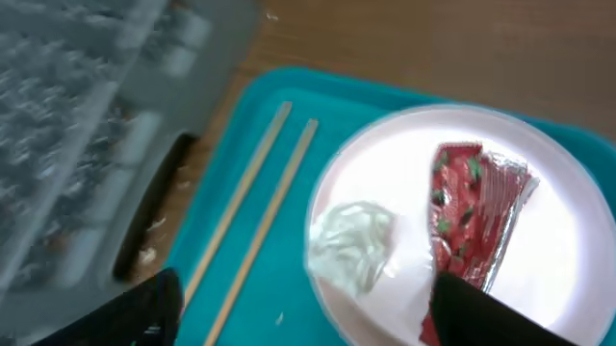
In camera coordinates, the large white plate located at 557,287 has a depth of 18.7 cm.
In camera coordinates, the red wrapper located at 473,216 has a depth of 20.5 cm.
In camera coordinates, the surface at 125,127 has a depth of 24.9 cm.
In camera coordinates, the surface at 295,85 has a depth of 28.5 cm.
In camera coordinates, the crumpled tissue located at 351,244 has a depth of 23.3 cm.
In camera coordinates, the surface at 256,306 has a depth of 25.0 cm.
